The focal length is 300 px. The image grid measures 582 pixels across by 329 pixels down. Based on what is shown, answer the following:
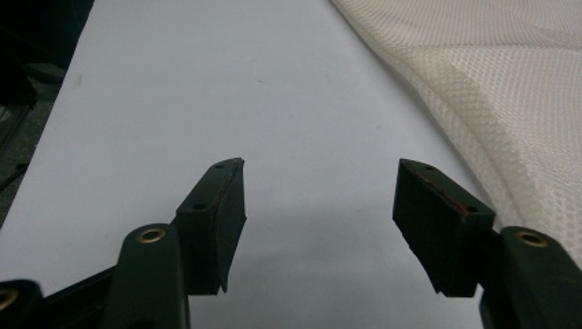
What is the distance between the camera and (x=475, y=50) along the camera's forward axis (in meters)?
0.198

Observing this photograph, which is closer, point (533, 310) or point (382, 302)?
point (533, 310)

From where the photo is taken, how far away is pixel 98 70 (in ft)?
0.636

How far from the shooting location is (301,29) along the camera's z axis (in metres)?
0.249

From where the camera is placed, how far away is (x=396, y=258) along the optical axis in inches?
4.90

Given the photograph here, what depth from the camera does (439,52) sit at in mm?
191

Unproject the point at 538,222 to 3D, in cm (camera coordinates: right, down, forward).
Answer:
(10.4, 2.4, 12.4)

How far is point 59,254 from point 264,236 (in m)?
0.080

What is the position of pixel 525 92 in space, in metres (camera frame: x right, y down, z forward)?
(0.148, -0.046, 0.187)

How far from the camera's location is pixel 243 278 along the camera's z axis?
4.50 inches

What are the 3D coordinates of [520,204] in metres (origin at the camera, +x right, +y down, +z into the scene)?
(0.100, 0.018, 0.129)

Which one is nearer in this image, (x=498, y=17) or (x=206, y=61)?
(x=206, y=61)

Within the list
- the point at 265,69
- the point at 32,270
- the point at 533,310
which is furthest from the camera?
the point at 265,69

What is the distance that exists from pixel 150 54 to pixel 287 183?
146mm

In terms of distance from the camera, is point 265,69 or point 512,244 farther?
point 265,69

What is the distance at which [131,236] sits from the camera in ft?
0.210

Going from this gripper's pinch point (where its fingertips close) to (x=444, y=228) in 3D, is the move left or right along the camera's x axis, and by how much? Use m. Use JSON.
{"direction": "right", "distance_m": 0.029}

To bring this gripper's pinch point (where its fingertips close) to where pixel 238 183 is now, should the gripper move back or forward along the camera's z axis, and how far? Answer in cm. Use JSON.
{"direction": "back", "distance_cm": 2.3}

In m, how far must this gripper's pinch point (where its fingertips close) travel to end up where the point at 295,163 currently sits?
0.041

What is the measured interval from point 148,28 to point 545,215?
0.912 ft

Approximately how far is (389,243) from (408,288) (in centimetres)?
1.9

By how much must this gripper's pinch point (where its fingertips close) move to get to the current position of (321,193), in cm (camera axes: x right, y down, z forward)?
(0.5, 0.7, 2.9)

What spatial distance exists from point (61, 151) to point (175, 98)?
0.214 feet

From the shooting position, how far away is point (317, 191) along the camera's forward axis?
143 mm

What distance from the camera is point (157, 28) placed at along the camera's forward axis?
0.234 meters

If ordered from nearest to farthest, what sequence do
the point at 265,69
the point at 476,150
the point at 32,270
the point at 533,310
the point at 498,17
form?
the point at 533,310
the point at 32,270
the point at 476,150
the point at 265,69
the point at 498,17

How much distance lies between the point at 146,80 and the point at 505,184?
0.210 metres
